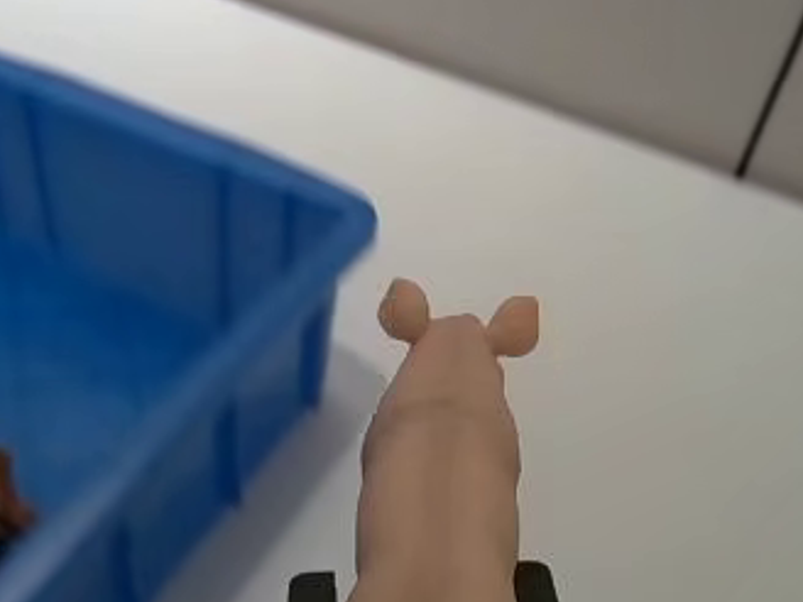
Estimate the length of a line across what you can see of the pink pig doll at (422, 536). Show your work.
Actual size: about 2.7 cm
Edge pixels: (359, 528), (517, 549)
Size in the image = sqrt((517 - 359)^2 + (549 - 528)^2) = 159 px
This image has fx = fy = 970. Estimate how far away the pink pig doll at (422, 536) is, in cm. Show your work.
Depth = focal length * actual size / size in the image = 970 * 2.7 / 159 = 16.5 cm
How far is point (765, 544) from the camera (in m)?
0.300
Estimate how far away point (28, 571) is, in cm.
18.6
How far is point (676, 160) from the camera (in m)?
0.462
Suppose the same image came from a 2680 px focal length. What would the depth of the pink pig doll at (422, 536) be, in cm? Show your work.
Depth = focal length * actual size / size in the image = 2680 * 2.7 / 159 = 45.5 cm
